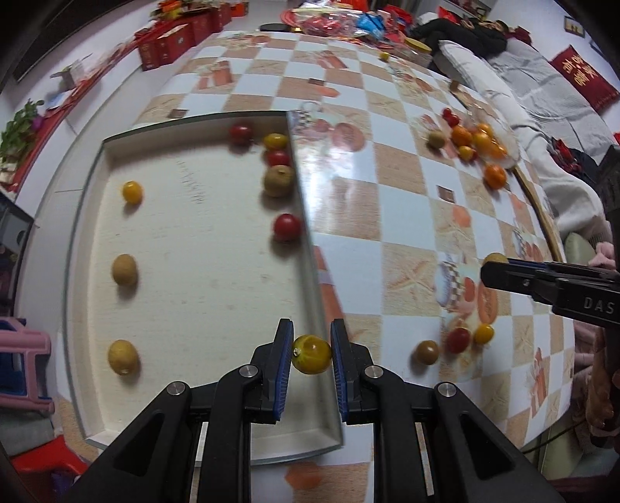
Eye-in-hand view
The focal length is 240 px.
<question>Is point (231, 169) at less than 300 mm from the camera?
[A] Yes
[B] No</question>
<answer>[A]</answer>
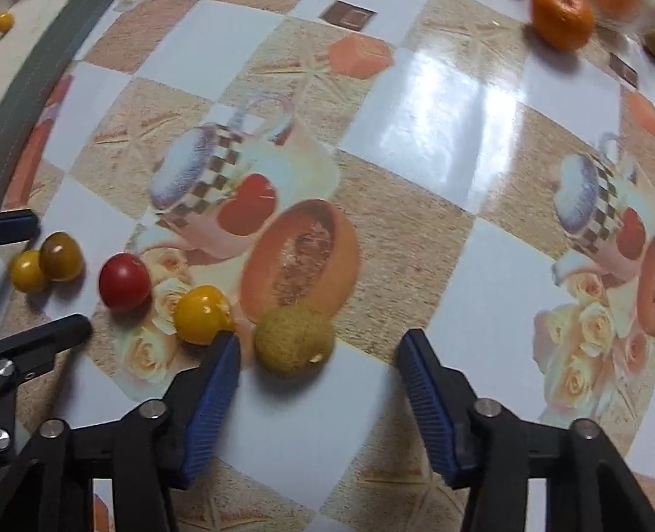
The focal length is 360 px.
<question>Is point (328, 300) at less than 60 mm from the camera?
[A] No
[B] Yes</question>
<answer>[A]</answer>
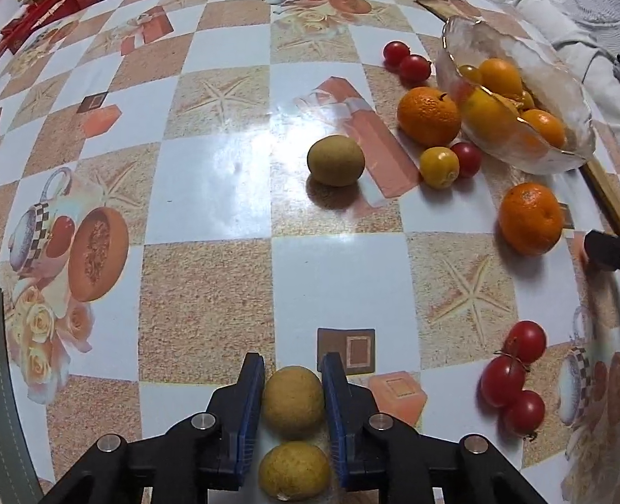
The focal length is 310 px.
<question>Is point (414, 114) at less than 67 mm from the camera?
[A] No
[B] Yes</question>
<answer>[A]</answer>
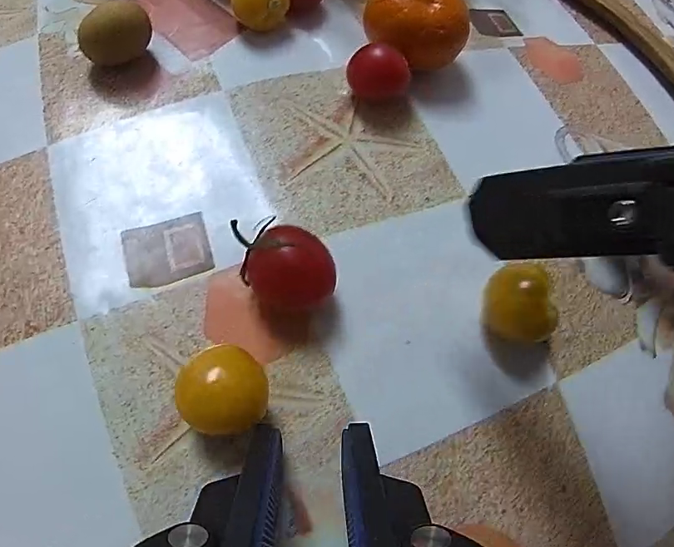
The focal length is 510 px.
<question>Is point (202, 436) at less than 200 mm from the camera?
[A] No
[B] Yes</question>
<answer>[B]</answer>
